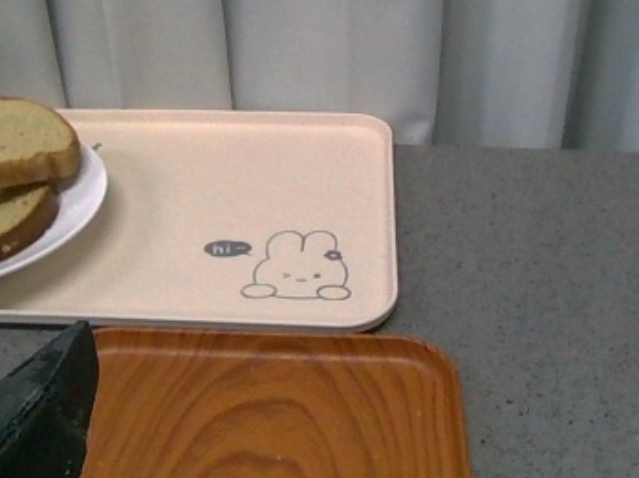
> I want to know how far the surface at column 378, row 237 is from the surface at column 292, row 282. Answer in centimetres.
About 7.5 cm, straight-line.
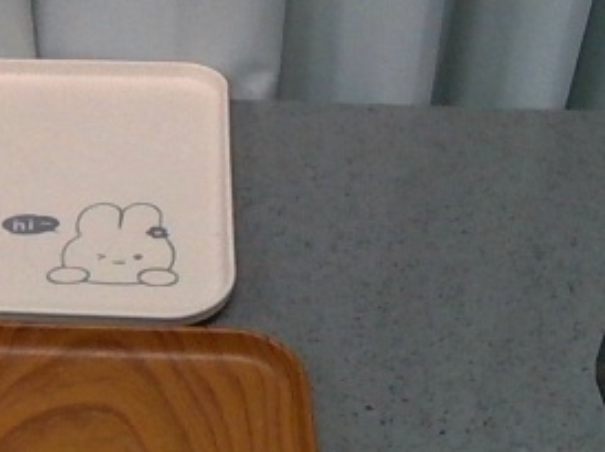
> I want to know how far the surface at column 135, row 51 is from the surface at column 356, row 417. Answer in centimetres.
About 33.3 cm, straight-line.
